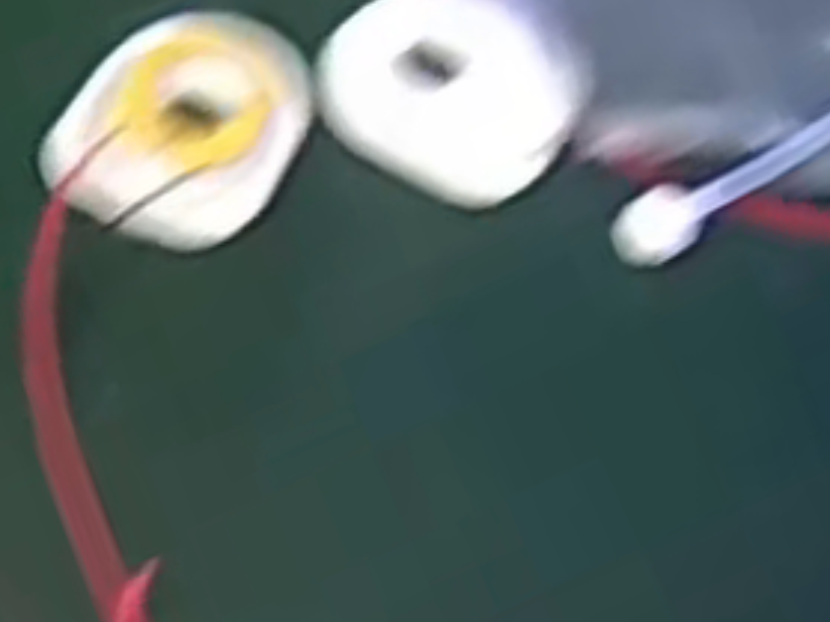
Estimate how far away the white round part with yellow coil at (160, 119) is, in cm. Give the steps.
Edge pixels: (271, 27), (116, 232)
True span ≈ 5.9 cm
Apparent span = √((271 - 116)² + (232 - 27)²) = 257 px
Focal length ≈ 1950 px
Distance from the camera = focal length × true span / apparent span = 1950 × 5.9 / 257 = 44.8 cm
